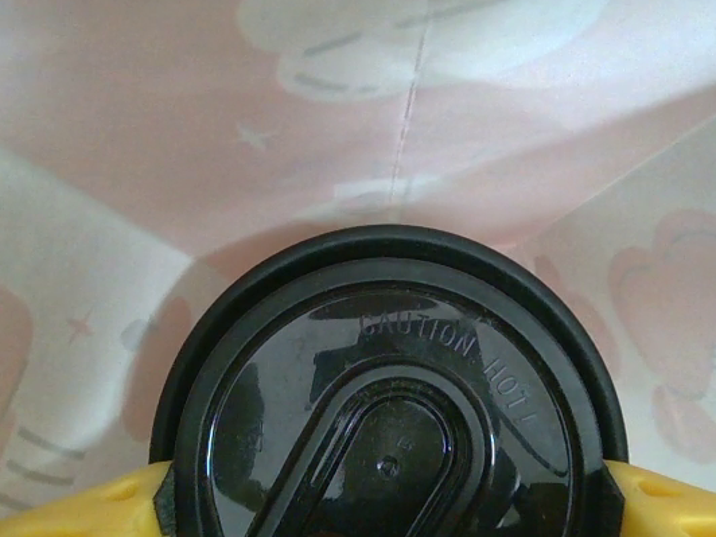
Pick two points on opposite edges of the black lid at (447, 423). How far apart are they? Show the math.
Real size ≈ 8.2 cm
Endpoints: (155, 423), (622, 423)
Apparent size = 622 - 155 = 467 px
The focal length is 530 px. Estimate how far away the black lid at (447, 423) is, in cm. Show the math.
Depth = focal length · real size / apparent size = 530 · 8.2 / 467 = 9.3 cm
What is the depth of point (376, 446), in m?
0.088
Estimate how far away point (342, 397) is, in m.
0.089
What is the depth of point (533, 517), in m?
0.085
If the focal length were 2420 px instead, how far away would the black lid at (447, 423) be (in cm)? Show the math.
Depth = focal length · real size / apparent size = 2420 · 8.2 / 467 = 42.5 cm
